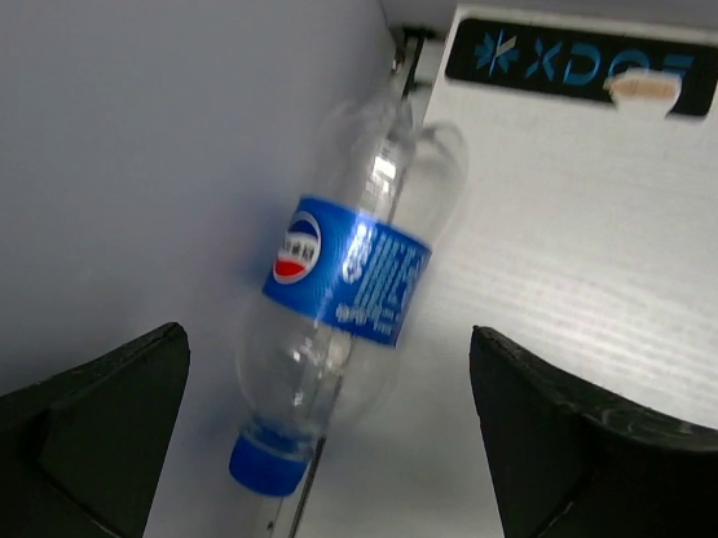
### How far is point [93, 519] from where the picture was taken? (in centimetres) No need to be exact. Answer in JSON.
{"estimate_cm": 9}

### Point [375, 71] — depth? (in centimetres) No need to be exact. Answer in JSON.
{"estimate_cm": 27}

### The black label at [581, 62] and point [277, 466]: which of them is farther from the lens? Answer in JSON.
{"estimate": "black label at [581, 62]"}

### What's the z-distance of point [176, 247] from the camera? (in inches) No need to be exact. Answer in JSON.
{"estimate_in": 6}

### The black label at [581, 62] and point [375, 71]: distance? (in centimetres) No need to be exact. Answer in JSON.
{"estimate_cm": 10}

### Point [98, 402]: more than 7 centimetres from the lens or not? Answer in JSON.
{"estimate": true}

